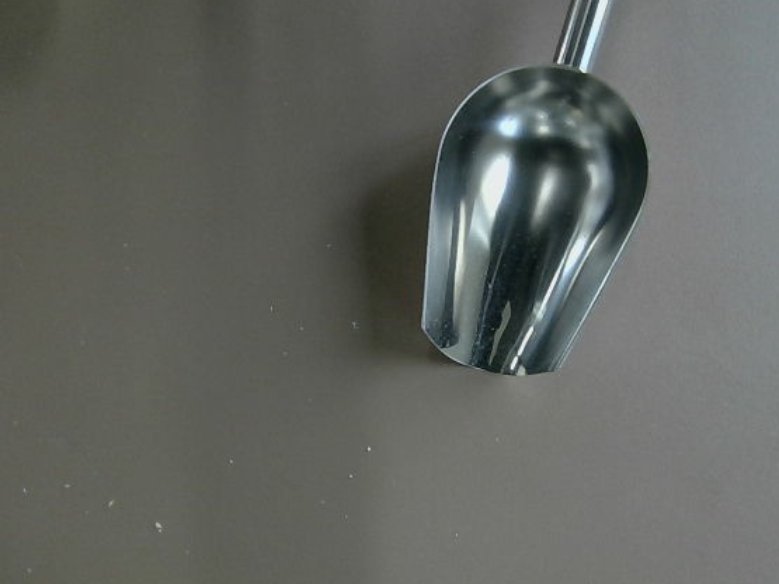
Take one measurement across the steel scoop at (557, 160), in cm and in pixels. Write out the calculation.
Physical span ≈ 9.6 cm
Opposite edges: (441, 143), (646, 174)
Span in pixels = √((646 - 441)² + (174 - 143)²) = 207 px
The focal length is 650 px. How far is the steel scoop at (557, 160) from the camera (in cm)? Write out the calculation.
Depth = focal length · physical span / span in pixels = 650 · 9.6 / 207 = 30.1 cm
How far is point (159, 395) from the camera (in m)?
0.334
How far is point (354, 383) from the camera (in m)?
0.334
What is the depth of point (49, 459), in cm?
33.2
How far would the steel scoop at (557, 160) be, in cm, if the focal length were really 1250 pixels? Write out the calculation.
Depth = focal length · physical span / span in pixels = 1250 · 9.6 / 207 = 58.0 cm
